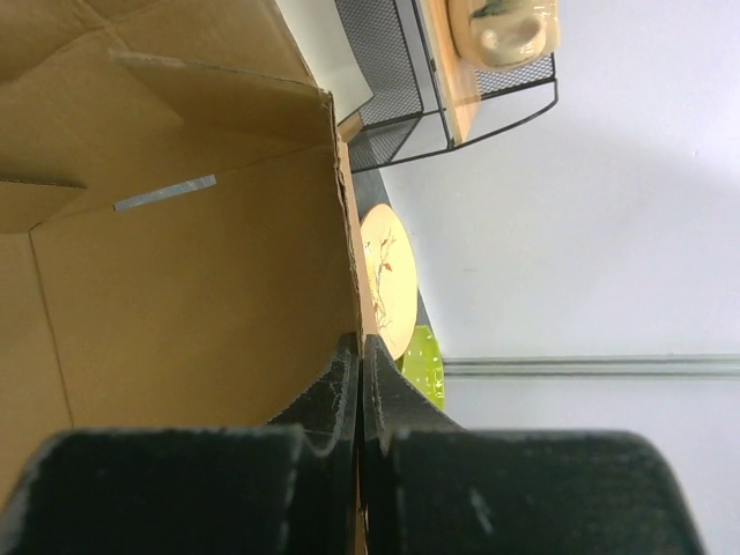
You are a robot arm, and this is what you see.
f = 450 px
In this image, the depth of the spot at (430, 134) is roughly 637 mm.
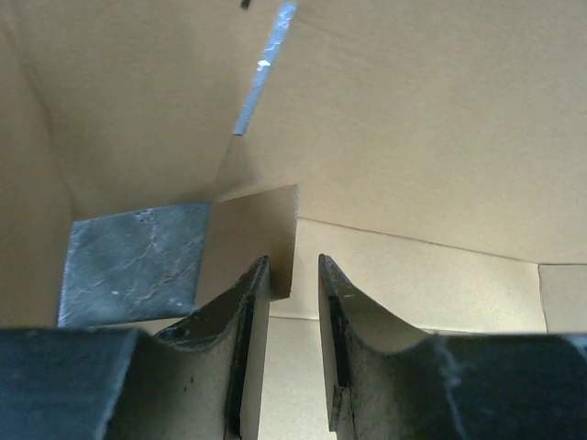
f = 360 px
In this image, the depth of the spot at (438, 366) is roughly 32 mm.
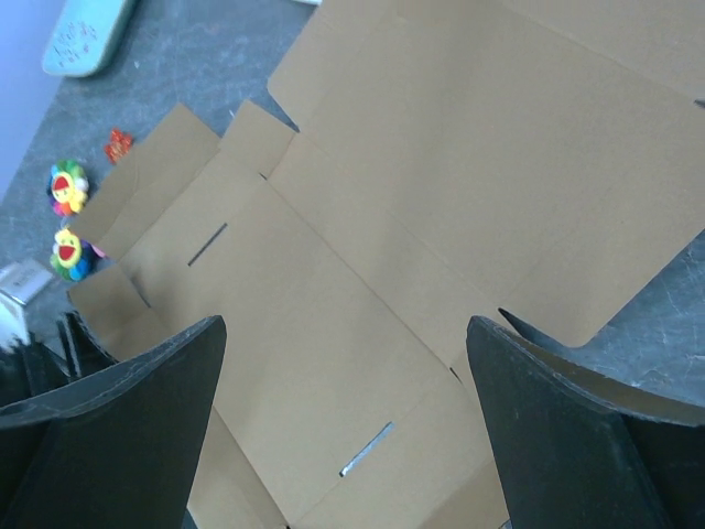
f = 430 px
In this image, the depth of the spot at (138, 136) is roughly 538 mm.
